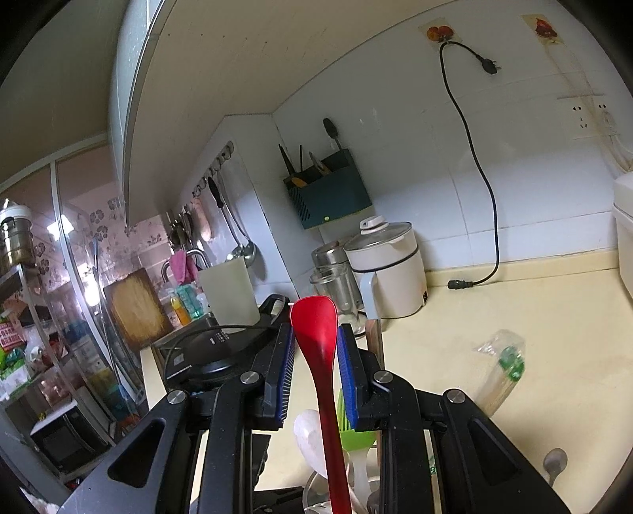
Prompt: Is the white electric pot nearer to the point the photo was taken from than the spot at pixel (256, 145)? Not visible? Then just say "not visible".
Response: Yes

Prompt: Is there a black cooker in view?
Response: Yes

